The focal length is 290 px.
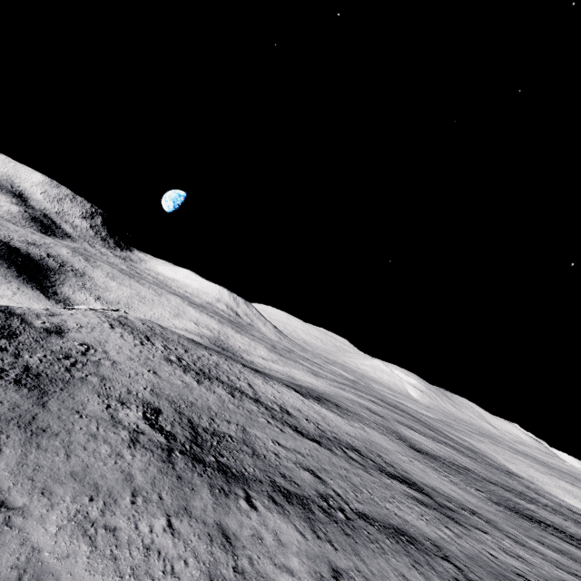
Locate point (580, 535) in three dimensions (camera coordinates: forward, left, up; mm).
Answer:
(34719, -34665, -29240)

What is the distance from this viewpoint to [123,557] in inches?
313

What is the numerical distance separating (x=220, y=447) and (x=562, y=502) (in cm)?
11001

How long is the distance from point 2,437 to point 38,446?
1224mm

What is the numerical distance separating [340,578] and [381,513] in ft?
27.1

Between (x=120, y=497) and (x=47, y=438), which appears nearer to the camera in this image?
(x=120, y=497)

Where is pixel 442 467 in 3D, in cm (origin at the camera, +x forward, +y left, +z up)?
(3969, -2077, -2425)

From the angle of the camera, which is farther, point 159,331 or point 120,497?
point 159,331

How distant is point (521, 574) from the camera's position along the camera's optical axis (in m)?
16.9

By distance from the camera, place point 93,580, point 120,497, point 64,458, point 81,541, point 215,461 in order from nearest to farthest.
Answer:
1. point 93,580
2. point 81,541
3. point 120,497
4. point 64,458
5. point 215,461

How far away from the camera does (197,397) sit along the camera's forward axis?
24766mm

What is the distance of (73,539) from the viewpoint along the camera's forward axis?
7898 mm

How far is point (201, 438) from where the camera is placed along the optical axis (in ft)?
56.9

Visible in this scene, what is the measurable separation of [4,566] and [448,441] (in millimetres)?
91975

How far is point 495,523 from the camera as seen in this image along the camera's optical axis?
24.8 meters

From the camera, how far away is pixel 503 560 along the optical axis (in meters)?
18.0

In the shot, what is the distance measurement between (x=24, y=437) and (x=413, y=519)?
2142cm

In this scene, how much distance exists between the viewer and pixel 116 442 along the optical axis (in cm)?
1338

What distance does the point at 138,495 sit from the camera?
10.5m

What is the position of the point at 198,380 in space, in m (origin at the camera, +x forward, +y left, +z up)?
(29.41, 9.33, -9.14)

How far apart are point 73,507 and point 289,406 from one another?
2895 cm

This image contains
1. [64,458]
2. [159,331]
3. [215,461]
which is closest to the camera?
[64,458]

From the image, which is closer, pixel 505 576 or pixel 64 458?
pixel 64 458
